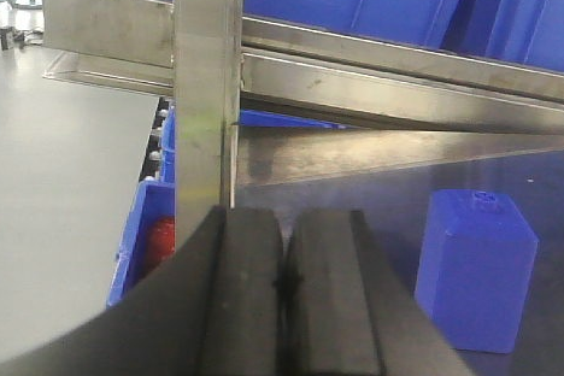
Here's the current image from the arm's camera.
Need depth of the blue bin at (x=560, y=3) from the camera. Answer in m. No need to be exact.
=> Close to 0.68 m.
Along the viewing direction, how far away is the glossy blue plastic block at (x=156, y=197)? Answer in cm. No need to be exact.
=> I'd say 119 cm.
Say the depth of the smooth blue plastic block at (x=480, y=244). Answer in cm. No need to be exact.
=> That's 29 cm.
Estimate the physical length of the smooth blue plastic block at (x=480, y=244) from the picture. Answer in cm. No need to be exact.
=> It's about 8 cm long.
